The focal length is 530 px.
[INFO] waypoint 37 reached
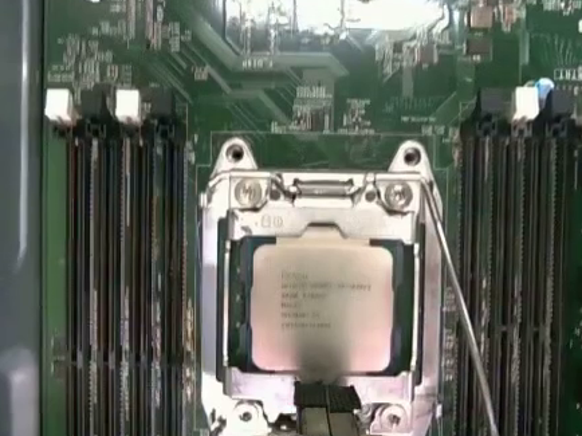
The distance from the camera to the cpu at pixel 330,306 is 164 millimeters.
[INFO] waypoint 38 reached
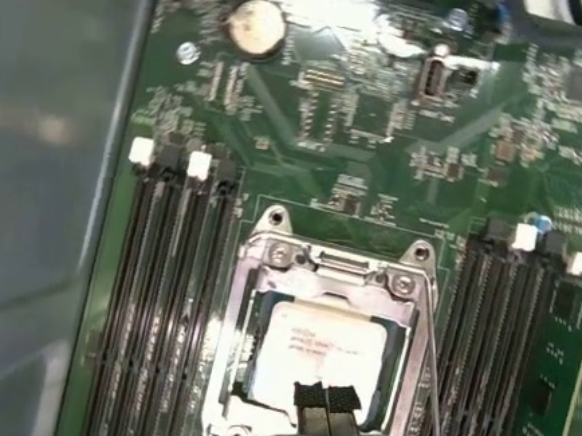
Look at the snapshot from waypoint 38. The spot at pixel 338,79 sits 198 millimeters from the camera.
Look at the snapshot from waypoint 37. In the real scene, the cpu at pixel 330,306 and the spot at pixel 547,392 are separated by 76 millimeters, point to point.
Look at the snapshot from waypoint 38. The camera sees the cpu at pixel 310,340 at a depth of 195 millimeters.
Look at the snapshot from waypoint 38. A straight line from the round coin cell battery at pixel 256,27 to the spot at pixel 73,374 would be 148 millimeters long.
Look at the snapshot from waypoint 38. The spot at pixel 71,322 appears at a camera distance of 200 millimeters.
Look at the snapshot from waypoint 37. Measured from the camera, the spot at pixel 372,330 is 164 millimeters away.
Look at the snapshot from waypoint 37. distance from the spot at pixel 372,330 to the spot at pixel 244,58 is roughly 95 millimeters
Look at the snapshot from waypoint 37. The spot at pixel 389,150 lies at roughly 170 millimeters from the camera.
